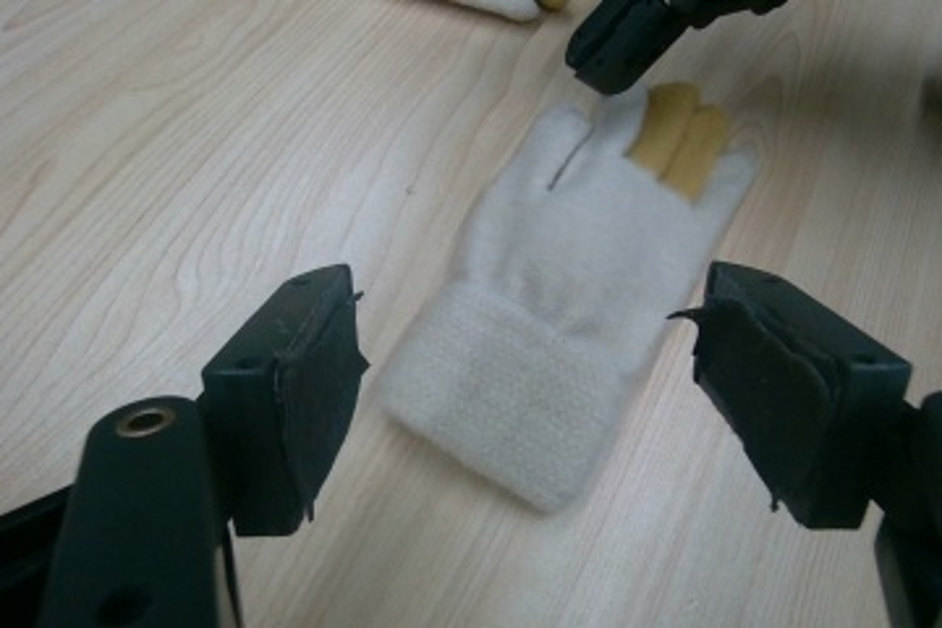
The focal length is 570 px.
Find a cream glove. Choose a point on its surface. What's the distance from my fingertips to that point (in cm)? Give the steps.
Where the fingertips would meet: at (517, 289), depth ≈ 10.8 cm
Cream glove: at (522, 362), depth ≈ 19.2 cm
Ahead = object depth - fingertip depth = 19.2 - 10.8 = 8.4 cm
Right of the fingertips ≈ 0.5 cm
Down from the fingertips ≈ 2.1 cm
Straight-line distance = √(ahead² + right² + down²) = √(8.4² + 0.5² + 2.1²) = 8.7 cm
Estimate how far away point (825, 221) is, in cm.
26.0
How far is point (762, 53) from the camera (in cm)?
30.1
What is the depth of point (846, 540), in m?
0.20
